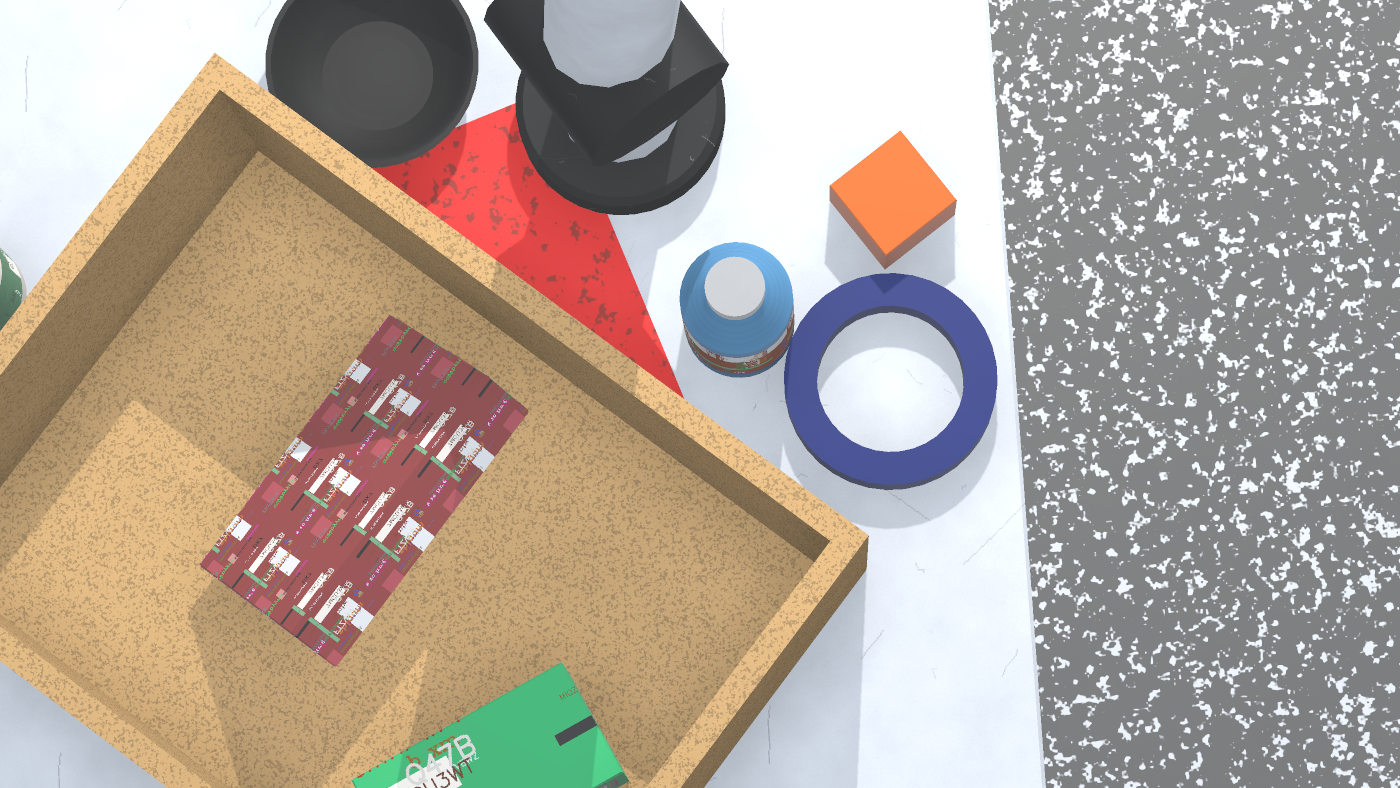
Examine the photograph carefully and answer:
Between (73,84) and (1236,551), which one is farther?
(1236,551)

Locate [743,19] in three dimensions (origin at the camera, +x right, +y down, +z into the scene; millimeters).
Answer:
(23, -197, 2637)

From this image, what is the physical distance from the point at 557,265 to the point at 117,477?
10.00 inches

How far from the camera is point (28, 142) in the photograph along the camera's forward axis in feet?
8.66

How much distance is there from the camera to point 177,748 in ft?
8.49

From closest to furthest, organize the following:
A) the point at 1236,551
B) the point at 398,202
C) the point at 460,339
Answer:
the point at 398,202, the point at 460,339, the point at 1236,551

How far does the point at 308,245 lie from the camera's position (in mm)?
2625

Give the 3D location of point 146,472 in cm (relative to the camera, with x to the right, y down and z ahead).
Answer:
(-28.8, 4.1, 261.1)

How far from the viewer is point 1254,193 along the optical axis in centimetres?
325.4

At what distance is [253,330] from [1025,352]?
0.77 meters

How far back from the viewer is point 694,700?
2.59 metres

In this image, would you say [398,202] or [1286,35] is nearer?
[398,202]

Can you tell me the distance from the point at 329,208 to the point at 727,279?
0.821 feet

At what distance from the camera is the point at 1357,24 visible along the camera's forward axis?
10.717 feet

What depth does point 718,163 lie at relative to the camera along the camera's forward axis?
2628 millimetres

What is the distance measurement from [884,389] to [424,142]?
27.1 cm

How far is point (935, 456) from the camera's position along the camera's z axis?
2.58m
